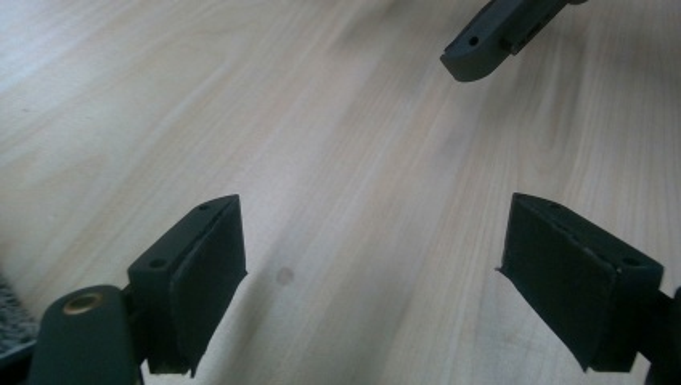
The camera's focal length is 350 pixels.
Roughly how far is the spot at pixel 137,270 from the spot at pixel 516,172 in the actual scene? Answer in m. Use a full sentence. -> From the spot at pixel 137,270 to the spot at pixel 516,172 it is 0.159 metres.
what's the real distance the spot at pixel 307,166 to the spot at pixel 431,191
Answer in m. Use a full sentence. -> A straight line from the spot at pixel 307,166 to the spot at pixel 431,191 would be 0.055 metres long.
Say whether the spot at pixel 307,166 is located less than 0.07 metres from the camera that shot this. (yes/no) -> no
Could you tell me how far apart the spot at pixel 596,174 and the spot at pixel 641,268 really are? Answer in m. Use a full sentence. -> The real-world distance between the spot at pixel 596,174 and the spot at pixel 641,268 is approximately 0.135 metres.
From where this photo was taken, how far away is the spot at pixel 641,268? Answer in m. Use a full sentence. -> The photo places the spot at pixel 641,268 at a depth of 0.061 metres.
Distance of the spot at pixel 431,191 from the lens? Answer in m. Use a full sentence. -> The z-distance from the camera to the spot at pixel 431,191 is 0.152 metres.
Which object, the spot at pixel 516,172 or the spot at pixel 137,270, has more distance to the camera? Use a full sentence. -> Comparing the spot at pixel 516,172 with the spot at pixel 137,270, the object at greater depth is the spot at pixel 516,172.
